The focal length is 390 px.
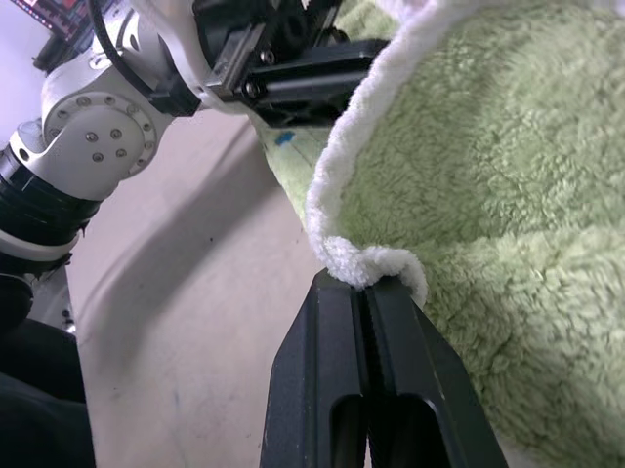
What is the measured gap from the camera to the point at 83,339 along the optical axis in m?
0.28

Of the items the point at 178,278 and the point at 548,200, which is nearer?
the point at 548,200

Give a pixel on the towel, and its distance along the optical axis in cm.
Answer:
[367, 269], 7.5 cm

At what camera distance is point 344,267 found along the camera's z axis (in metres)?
0.08

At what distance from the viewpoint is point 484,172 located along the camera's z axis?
94 mm

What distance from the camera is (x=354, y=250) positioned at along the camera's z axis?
3.03 inches

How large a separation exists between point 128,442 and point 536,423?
211 mm

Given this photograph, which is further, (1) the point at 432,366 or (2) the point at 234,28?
(2) the point at 234,28

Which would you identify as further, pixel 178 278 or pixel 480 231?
pixel 178 278

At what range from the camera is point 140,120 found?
8.30 inches

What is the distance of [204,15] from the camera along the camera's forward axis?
0.14 meters

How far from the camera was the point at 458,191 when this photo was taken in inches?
3.78

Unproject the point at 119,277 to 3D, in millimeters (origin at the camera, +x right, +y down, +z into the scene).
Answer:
(-142, 32, 288)

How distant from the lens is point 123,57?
187mm

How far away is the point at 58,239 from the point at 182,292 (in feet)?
0.29

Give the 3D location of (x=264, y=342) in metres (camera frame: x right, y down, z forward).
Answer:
(-0.021, 0.053, 0.187)

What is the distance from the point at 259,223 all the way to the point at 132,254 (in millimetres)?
127
